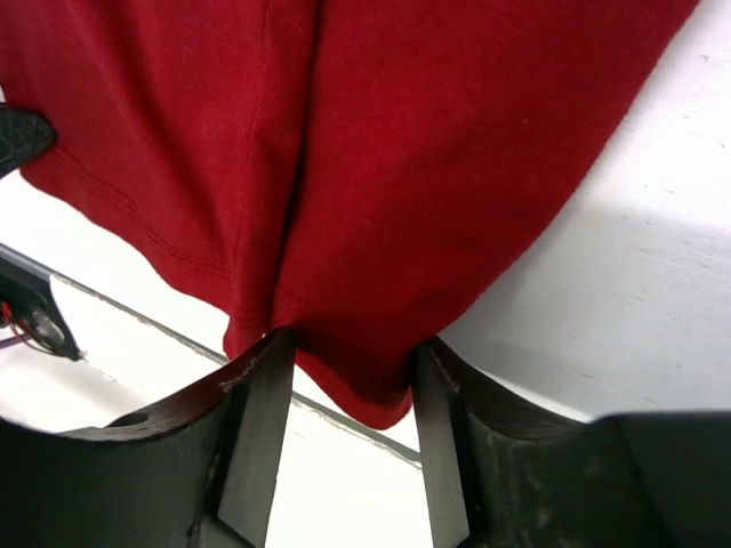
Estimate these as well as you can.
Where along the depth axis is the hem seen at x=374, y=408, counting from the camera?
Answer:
15.4 cm
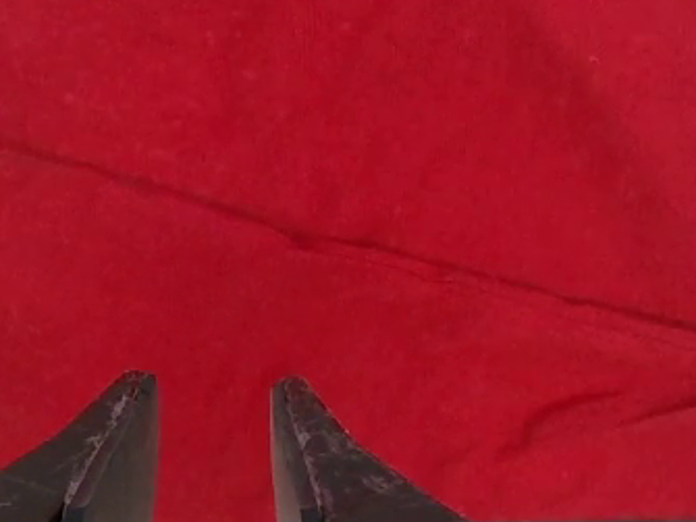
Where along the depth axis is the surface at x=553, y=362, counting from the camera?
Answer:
30.8 cm
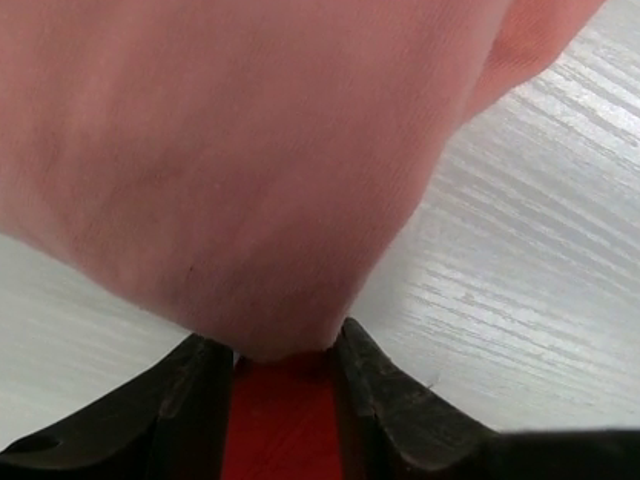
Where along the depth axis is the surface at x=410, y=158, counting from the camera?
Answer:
9.3 cm
